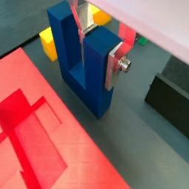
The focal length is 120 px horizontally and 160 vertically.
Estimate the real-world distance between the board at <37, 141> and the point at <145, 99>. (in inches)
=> 7.2 inches.
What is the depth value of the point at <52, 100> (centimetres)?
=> 14.3 centimetres.
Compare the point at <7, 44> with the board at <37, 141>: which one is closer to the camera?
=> The board at <37, 141>.
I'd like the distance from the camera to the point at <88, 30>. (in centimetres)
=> 13.3 centimetres.
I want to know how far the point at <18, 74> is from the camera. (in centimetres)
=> 16.4 centimetres.
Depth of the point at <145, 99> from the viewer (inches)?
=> 8.0 inches.
